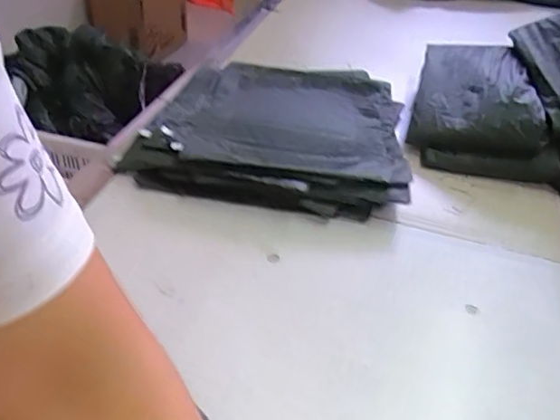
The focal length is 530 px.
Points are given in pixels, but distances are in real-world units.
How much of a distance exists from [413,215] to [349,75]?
1.135 feet

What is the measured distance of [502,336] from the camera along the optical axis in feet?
1.770

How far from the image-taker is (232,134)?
0.736m

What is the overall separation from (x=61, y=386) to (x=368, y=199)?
46.7 centimetres

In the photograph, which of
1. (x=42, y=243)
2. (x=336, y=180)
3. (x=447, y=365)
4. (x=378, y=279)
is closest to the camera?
(x=42, y=243)

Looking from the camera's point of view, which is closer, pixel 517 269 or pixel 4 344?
pixel 4 344

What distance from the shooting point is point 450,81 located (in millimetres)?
822

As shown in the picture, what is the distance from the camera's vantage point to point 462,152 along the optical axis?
0.762 meters

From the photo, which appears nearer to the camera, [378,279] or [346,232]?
[378,279]

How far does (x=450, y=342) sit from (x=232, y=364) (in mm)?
212

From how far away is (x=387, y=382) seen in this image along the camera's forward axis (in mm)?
469

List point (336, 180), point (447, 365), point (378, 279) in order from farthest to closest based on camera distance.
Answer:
point (336, 180) > point (378, 279) > point (447, 365)

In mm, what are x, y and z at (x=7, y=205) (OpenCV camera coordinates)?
(-109, -2, 212)

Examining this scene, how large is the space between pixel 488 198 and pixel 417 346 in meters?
0.308

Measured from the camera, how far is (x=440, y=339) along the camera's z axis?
1.689ft

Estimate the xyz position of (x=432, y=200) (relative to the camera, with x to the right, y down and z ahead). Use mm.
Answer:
(201, -13, 700)

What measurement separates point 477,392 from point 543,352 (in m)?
0.099

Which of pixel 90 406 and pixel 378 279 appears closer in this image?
pixel 90 406

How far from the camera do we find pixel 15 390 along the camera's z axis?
0.801 ft

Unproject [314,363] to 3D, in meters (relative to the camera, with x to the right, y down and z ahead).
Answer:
(0.031, 0.139, 0.480)

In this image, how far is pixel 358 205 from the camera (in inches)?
25.53

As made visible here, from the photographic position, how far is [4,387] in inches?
9.61

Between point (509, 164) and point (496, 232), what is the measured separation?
12.7 centimetres
